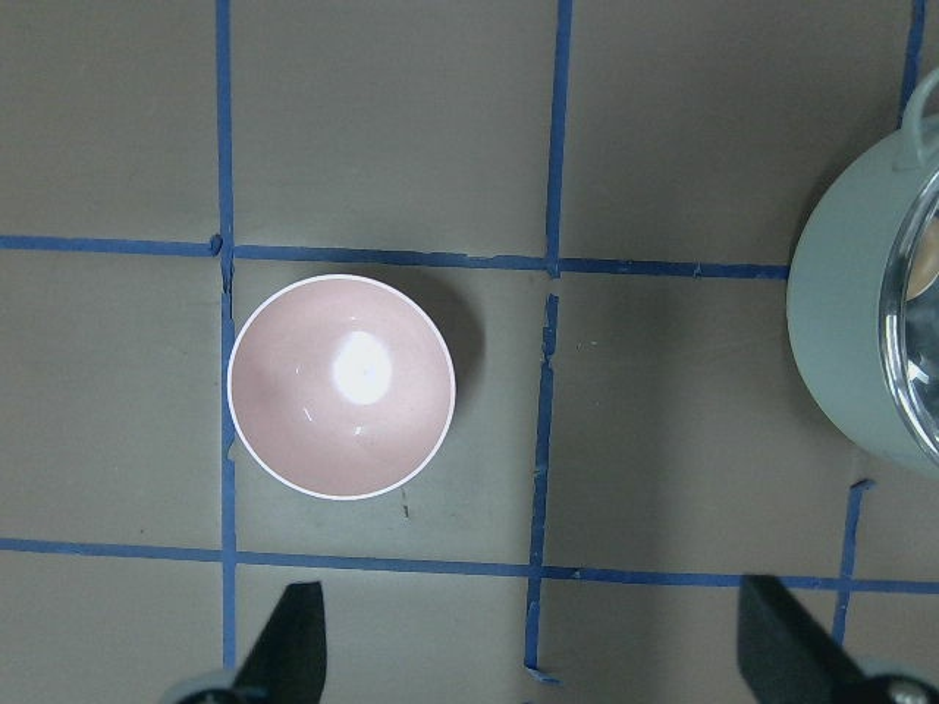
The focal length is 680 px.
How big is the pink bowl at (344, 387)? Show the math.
True span ≈ 15.1 cm
Edge pixels: (228, 387), (454, 387)
Span in the image = 454 - 228 = 226 px
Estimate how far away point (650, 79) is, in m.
0.48
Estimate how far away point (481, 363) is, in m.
0.51
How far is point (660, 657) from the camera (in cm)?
53.8
